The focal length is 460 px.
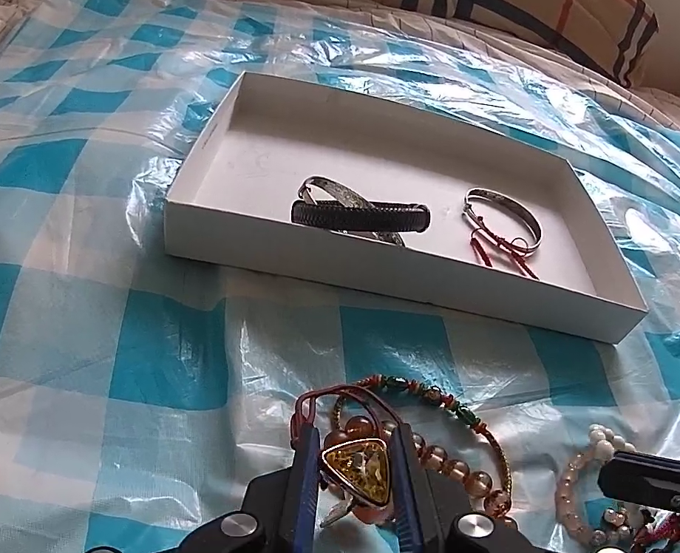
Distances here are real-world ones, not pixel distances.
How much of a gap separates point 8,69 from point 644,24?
1297 mm

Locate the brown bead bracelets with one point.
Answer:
(462,471)

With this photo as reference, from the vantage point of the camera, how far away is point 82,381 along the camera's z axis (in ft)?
0.54

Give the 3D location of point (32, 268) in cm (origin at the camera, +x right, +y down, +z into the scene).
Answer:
(-14.7, -0.8, 18.2)

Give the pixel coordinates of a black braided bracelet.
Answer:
[358,216]

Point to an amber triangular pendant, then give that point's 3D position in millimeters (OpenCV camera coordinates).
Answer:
(358,472), at (5, 55, 121)

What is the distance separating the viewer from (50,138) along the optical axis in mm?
253

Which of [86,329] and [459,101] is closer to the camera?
[86,329]

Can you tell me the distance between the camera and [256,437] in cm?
16.4

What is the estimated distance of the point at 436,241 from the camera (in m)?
0.29

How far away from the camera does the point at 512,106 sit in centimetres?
54.7

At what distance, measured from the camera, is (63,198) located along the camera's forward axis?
21.7 centimetres

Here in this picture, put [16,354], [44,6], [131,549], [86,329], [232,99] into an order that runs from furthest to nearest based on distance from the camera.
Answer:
[44,6]
[232,99]
[86,329]
[16,354]
[131,549]

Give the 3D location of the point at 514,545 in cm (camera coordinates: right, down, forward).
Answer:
(3.1, 4.6, 6.6)

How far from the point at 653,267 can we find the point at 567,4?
2.656ft

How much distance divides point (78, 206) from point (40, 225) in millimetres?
24

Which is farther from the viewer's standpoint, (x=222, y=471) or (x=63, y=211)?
(x=63, y=211)

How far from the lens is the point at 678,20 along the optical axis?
2.924 ft

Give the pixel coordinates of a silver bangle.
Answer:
[502,219]

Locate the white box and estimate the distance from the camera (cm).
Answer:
(395, 286), 23.5 cm

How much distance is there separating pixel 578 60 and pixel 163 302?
3.433 feet

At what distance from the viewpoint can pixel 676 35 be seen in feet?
3.02
